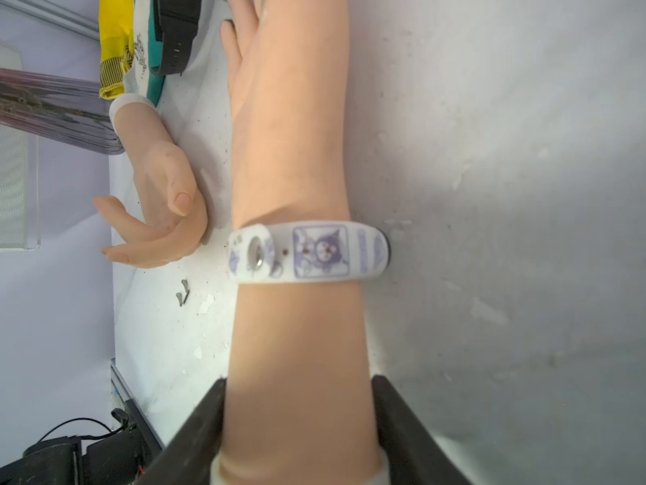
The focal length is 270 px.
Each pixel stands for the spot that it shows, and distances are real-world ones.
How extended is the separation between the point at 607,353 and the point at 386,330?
2.30 inches

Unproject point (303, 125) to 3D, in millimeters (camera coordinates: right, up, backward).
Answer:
(-7, 37, -91)

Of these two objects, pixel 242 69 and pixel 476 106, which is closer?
pixel 476 106

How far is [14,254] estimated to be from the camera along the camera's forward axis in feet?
1.59

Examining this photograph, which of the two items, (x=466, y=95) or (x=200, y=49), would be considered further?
(x=200, y=49)

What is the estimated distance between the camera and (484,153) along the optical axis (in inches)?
3.37

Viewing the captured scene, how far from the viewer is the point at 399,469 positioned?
2.85 inches

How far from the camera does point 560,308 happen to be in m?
0.08

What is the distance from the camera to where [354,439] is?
7.2 cm

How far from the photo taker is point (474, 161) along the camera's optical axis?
0.287ft

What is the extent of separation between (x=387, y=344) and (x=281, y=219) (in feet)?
0.21

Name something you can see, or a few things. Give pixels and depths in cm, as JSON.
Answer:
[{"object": "watch", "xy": [309, 252], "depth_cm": 7.7}]

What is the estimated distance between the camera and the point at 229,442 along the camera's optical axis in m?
0.07

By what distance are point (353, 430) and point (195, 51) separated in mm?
282

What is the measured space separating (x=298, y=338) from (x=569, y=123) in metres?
0.09

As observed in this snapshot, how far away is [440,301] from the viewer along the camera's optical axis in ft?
0.32

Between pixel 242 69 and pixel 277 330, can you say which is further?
pixel 242 69

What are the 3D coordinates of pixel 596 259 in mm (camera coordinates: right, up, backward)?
(66, -4, -72)
